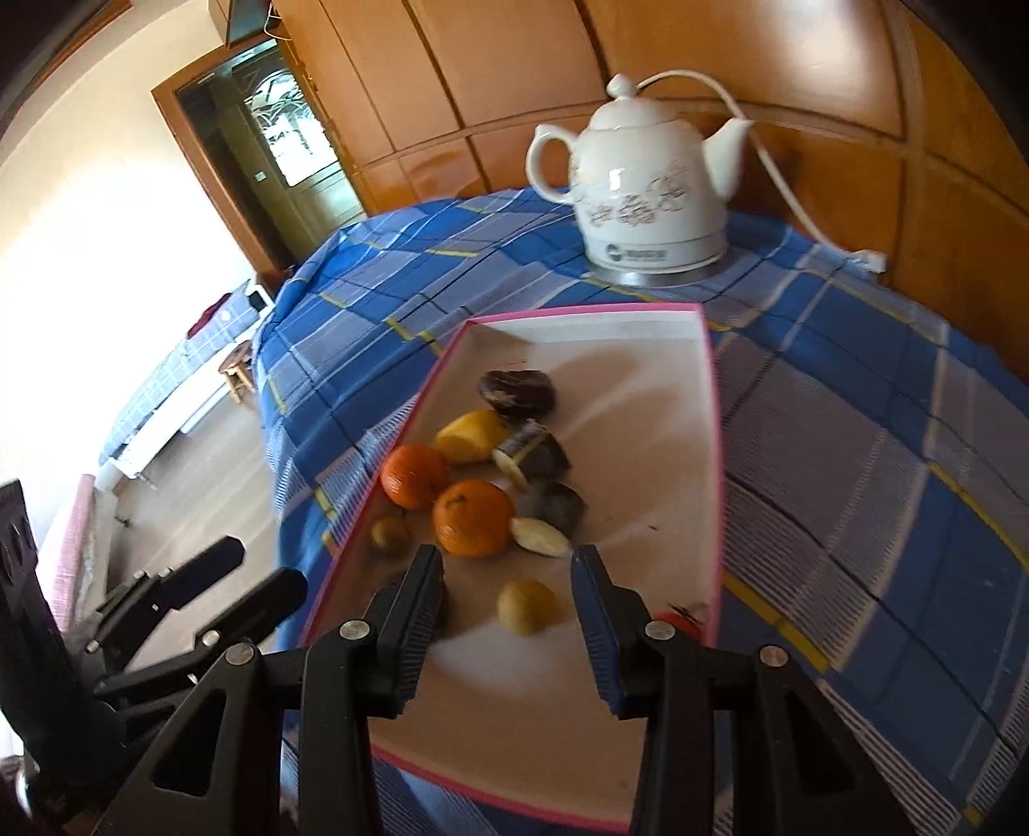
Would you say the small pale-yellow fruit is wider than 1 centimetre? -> Yes.
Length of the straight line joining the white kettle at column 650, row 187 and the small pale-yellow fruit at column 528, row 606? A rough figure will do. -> ~31 centimetres.
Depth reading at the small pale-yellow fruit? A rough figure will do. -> ~16 centimetres.
